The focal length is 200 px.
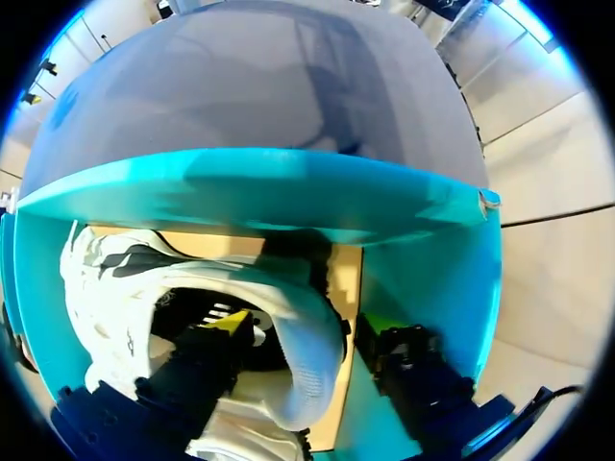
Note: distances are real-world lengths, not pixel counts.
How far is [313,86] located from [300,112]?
0.05 meters

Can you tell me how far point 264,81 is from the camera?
197 millimetres

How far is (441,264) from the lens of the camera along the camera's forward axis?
7.6 cm

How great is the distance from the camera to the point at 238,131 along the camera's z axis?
188mm

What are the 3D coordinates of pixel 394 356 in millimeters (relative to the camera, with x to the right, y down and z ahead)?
(36, 49, 66)

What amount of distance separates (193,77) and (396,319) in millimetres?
362

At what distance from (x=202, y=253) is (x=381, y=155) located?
0.683 ft

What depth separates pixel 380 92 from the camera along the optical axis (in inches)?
8.28

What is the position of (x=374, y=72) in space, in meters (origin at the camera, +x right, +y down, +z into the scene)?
(0.101, -0.240, 0.215)

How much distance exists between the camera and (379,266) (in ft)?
0.47

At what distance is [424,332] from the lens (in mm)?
73

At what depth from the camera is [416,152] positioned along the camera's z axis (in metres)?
0.20

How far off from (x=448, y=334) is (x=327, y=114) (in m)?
0.23

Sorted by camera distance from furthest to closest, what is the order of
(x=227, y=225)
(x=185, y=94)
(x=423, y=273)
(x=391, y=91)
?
(x=391, y=91)
(x=185, y=94)
(x=227, y=225)
(x=423, y=273)

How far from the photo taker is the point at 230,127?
0.19m

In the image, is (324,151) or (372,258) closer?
(372,258)

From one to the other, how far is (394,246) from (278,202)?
0.09 m

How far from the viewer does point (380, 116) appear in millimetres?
205

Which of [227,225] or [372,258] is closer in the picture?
[227,225]

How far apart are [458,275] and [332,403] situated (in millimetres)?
197

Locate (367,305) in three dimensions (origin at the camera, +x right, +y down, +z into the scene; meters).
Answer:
(0.051, 0.058, 0.154)

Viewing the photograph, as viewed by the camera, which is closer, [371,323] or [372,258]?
[371,323]

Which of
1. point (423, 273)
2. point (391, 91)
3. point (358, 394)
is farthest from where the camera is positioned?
point (391, 91)
